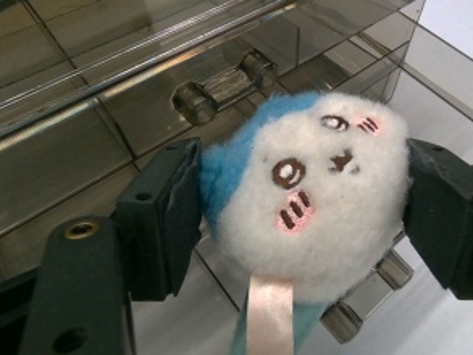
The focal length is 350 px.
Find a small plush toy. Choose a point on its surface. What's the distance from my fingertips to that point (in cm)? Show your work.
Where the fingertips would meet: at (307, 184), depth ≈ 11.4 cm
Small plush toy: at (304, 178), depth ≈ 7.5 cm
Ahead = object depth − fingertip depth = 7.5 − 11.4 = -3.9 cm
Right of the fingertips ≈ -0.4 cm
Down from the fingertips ≈ -0.4 cm
Distance = √(ahead² + right² + down²) = √((-3.9)² + (-0.4)² + (-0.4)²) = 3.9 cm
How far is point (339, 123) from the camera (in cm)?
8.6
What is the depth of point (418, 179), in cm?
8.5
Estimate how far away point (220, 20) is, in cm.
10.8
